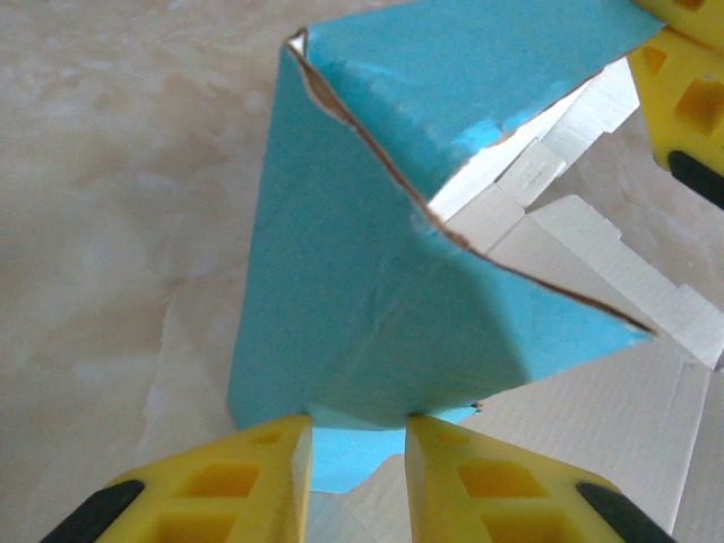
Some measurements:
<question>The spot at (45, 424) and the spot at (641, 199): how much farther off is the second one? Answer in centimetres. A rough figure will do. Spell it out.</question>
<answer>Eighteen centimetres</answer>
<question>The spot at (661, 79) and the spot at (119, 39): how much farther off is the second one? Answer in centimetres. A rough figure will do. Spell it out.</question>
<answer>Fourteen centimetres</answer>
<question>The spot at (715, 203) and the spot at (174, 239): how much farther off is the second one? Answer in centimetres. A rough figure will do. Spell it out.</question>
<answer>Eight centimetres</answer>
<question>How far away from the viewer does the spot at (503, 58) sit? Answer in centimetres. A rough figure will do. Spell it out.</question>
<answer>Seven centimetres</answer>
